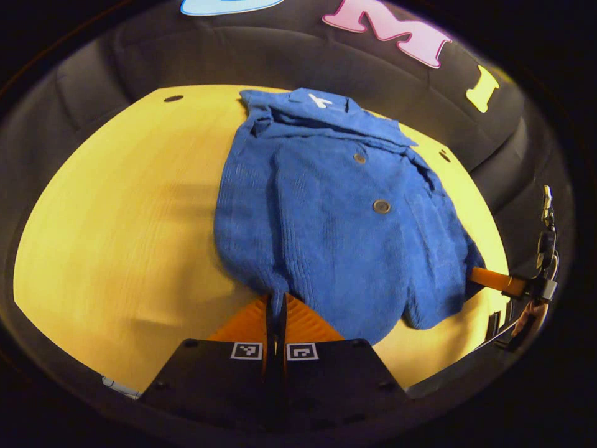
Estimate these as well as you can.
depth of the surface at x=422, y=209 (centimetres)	25.9
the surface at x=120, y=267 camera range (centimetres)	13.0
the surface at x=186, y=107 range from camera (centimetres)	31.5
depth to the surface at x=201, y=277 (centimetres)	15.0
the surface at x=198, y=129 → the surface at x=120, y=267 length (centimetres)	26.9
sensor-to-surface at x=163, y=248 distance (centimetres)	15.5
